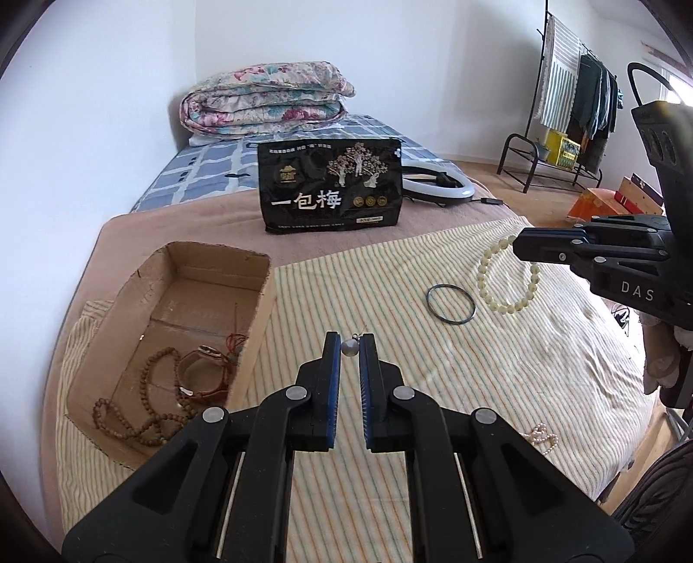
[request] What's the camera-distance offset of the point at 475,87 beyond the point at 478,262?
[reply] Roughly 1.056 metres farther from the camera.
[request] Estimate depth: the point at 474,177.
[reply] Estimated at 1.619 metres.
[request] Camera-to-point at 273,188 range?
[reply] That's 0.388 metres.
[request] Judge whether the point at 297,266 lies more than 0.7 metres away from the camera.
[reply] nope
[request] Distance from camera to the point at 302,247: does it exceed 0.2 metres?
[reply] yep
[request] distance from camera to the point at 206,128?
[reply] It's about 0.853 metres away.
